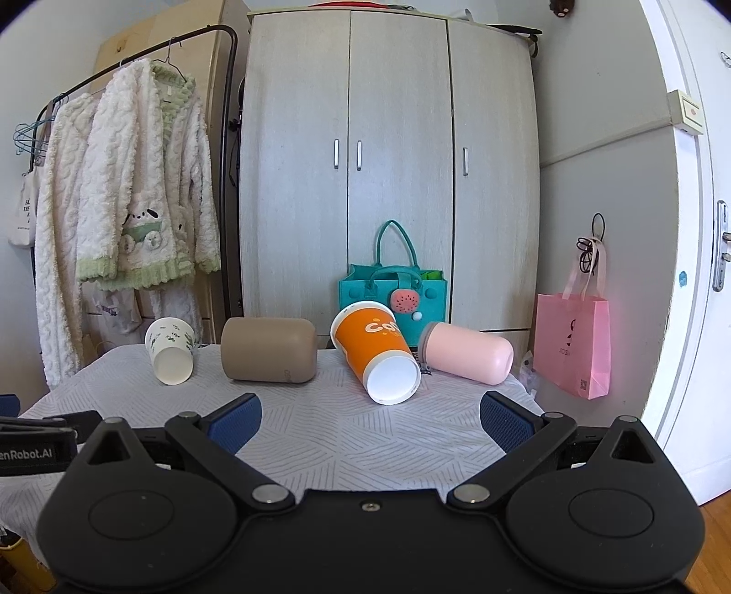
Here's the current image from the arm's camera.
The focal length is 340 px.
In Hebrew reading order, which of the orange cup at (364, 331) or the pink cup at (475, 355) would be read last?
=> the orange cup
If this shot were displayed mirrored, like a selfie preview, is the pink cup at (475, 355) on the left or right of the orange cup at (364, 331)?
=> left
